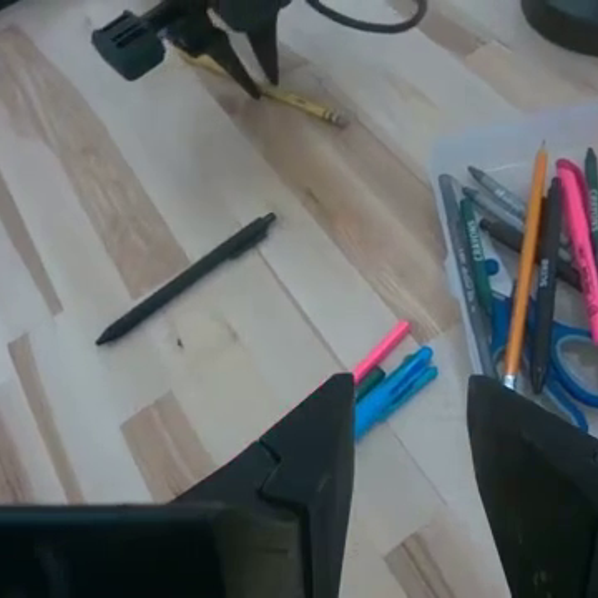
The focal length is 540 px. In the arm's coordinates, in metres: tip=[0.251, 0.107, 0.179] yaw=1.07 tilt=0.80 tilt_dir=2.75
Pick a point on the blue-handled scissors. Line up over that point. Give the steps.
Blue-handled scissors: at (558, 367)
Spot straight below the gripper: (422, 493)
Gap right in the image ≈ 0.077 m
Gap up in the image ≈ 0.063 m
Image right, in the arm's axes = (cos(yaw), sin(yaw)) = (cos(1.07), sin(1.07)) = (0.480, 0.877)
Image up, in the arm's axes = (-sin(yaw), cos(yaw)) = (-0.877, 0.480)
Move = gap right × image right + gap up × image up = 0.077 × (0.480, 0.877) + 0.063 × (-0.877, 0.480) = (-0.018, 0.098) m
New position = tip + move = (0.251, 0.107) + (-0.018, 0.098) = (0.233, 0.205) m
Length of the move = √((-0.018)² + 0.098²) = 0.100 m
Lined up before moving (within 0.02 m)? 0.100 ≥ 0.02, so no
